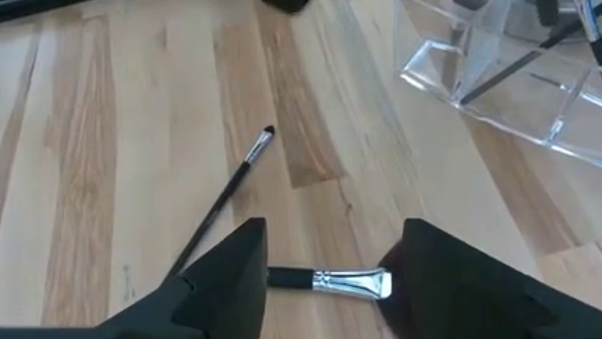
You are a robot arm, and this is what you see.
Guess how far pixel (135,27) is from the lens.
It's roughly 43.7 centimetres from the lens.
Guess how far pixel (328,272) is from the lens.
It's roughly 27.8 centimetres from the lens.
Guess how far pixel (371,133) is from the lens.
It's roughly 33.3 centimetres from the lens.
